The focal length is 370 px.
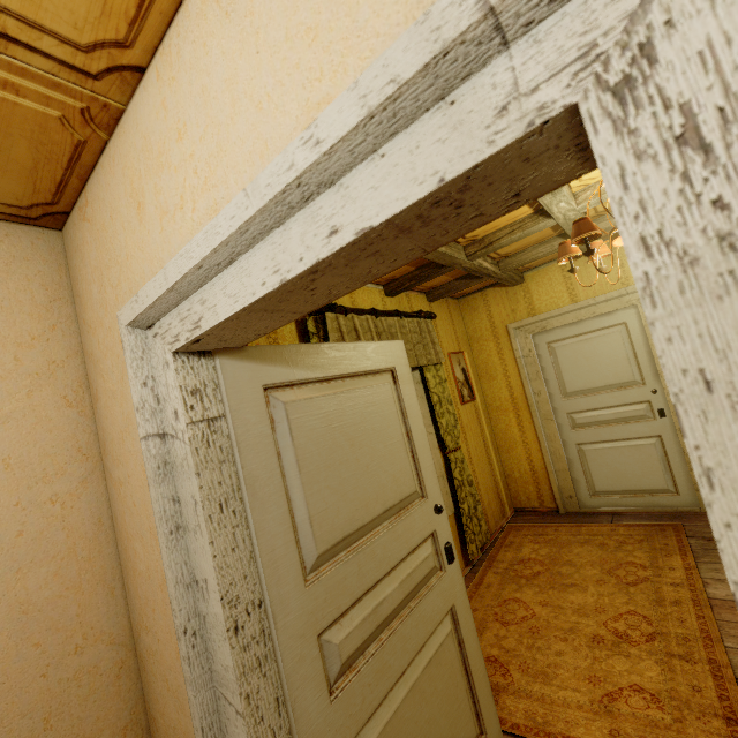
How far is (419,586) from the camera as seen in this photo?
167 centimetres

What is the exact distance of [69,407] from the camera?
61.2 inches

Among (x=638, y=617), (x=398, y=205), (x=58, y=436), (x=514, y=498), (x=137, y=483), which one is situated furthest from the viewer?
(x=514, y=498)

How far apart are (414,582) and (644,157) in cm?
172

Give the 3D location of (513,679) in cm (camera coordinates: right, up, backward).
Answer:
(87, -187, -222)

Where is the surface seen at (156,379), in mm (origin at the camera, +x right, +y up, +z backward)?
(-681, -35, -1181)

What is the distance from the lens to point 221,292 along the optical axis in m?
0.91

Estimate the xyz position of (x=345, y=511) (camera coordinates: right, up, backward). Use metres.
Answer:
(-0.09, -0.55, -1.43)

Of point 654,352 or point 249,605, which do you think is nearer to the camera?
point 249,605

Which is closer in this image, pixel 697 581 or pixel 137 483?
pixel 137 483

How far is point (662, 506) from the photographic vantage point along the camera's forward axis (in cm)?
389

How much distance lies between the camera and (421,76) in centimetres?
50

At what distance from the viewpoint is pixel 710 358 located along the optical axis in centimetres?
38

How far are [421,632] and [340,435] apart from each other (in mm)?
939

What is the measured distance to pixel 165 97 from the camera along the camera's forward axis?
1021mm

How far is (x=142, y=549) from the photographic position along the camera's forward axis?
1.39 metres

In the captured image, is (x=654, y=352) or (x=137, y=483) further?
(x=654, y=352)

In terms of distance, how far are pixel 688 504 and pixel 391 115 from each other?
4.87 metres

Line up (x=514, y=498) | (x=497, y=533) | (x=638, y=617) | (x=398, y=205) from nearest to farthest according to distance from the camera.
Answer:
(x=398, y=205) → (x=638, y=617) → (x=497, y=533) → (x=514, y=498)

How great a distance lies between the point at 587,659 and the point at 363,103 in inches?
120

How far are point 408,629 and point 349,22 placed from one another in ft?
6.30

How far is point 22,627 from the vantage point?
1304mm

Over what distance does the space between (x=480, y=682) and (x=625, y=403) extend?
10.9ft
